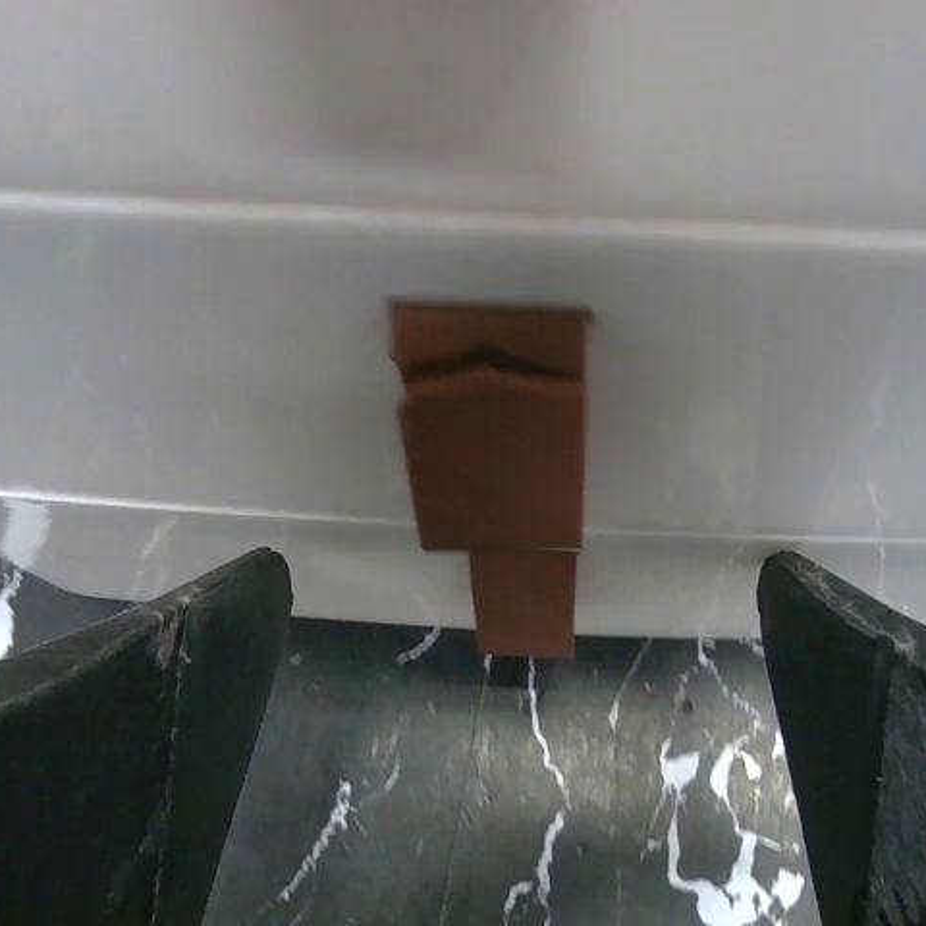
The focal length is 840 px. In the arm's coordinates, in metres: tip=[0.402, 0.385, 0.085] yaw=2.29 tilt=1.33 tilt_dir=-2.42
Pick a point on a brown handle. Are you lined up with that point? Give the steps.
Brown handle: at (492, 454)
Spot straight below the gripper: (518, 570)
Offset right in the picture ≈ 0.001 m
Offset up in the picture ≈ -0.003 m
Picture right, in the arm's axes = (cos(yaw), sin(yaw)) = (cos(2.29), sin(2.29)) = (-0.659, 0.752)
Picture up, in the arm's axes = (-sin(yaw), cos(yaw)) = (-0.752, -0.659)
Move = offset right × picture right + offset up × picture up = 0.001 × (-0.659, 0.752) + (-0.003) × (-0.752, -0.659) = (0.002, 0.003) m
New position = tip + move = (0.402, 0.385) + (0.002, 0.003) = (0.404, 0.388) m
Distance to move = √(0.002² + 0.003²) = 0.004 m
Lined up (within 0.02 m)? 0.004 < 0.02, so yes
